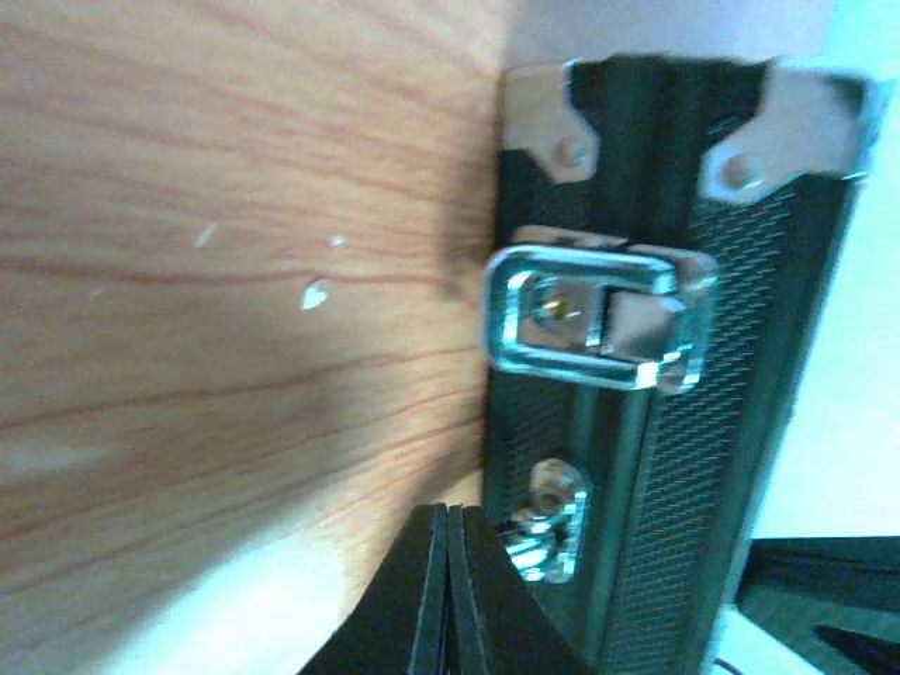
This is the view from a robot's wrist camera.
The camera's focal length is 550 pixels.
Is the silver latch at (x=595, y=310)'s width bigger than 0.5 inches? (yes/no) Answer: Yes
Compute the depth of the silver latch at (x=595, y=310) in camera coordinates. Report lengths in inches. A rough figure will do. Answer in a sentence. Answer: The z-distance from the camera to the silver latch at (x=595, y=310) is 4 inches.
